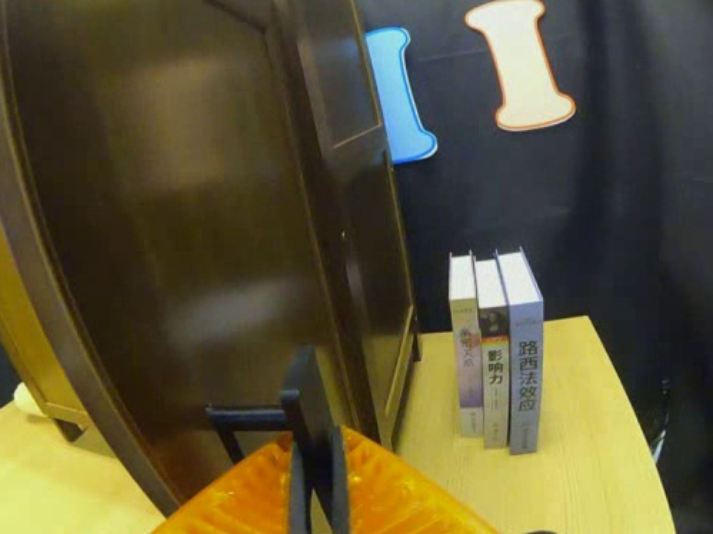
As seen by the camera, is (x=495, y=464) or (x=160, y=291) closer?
(x=160, y=291)

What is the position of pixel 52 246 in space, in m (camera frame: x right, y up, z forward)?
(-0.066, 0.004, 0.083)

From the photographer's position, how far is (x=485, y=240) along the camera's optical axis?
36.97 inches

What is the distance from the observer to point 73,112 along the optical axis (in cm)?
9.0

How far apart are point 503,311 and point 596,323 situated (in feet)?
2.059

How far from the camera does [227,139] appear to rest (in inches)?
7.68

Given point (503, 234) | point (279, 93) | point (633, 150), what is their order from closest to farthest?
point (279, 93) < point (633, 150) < point (503, 234)

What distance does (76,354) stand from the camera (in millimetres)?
92

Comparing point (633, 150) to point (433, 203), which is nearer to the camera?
point (633, 150)

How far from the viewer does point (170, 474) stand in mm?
111

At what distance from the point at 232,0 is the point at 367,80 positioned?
0.401 metres

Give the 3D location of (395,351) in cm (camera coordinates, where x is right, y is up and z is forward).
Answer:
(4.8, -11.9, 54.9)

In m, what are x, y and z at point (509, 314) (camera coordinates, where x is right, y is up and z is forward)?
(0.151, -0.055, 0.430)

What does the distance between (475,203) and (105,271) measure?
0.887 m

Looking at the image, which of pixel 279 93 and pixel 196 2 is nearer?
pixel 196 2

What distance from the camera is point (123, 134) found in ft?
0.372

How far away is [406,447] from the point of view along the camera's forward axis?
558 mm

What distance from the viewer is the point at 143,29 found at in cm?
12.2

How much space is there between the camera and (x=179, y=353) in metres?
0.132

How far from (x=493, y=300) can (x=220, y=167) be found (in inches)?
13.83

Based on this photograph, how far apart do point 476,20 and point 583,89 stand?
10.72 inches

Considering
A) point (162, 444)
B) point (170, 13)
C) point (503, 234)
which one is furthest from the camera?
point (503, 234)

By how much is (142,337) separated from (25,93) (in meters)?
0.078
